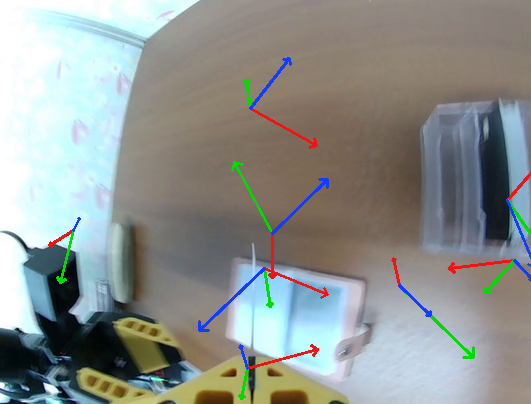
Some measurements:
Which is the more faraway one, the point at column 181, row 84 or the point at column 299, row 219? point at column 181, row 84
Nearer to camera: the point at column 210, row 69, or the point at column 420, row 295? point at column 420, row 295
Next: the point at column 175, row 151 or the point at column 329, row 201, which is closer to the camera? point at column 329, row 201
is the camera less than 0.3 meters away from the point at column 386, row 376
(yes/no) Yes
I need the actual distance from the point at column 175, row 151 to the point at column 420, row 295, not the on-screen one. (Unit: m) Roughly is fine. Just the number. 0.40
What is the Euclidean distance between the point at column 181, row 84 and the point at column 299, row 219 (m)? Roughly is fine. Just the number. 0.34
